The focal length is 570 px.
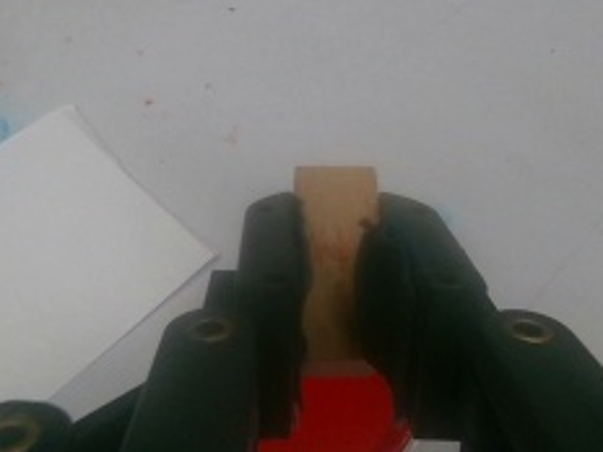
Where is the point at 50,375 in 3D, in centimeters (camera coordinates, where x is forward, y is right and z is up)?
(18.7, -8.4, -5.0)

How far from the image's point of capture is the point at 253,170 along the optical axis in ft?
0.781

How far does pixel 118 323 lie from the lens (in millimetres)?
199

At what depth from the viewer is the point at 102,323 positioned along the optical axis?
0.198m

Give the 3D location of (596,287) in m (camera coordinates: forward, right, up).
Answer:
(0.220, 0.114, -0.024)

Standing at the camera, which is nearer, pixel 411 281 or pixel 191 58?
pixel 411 281

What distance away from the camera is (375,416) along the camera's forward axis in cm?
17.4

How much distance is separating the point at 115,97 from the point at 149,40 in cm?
4.0

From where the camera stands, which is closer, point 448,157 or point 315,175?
point 315,175

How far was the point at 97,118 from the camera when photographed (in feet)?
0.814

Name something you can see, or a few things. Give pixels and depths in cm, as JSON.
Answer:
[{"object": "small wooden block", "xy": [336, 219], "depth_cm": 10.6}]

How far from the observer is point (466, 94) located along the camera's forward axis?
0.270m

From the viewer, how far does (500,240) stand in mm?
228

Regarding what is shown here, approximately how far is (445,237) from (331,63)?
0.199 metres

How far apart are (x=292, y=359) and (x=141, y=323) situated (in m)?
0.133

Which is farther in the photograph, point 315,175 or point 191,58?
point 191,58

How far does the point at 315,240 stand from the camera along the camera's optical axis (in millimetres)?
104

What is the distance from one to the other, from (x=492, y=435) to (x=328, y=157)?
185mm
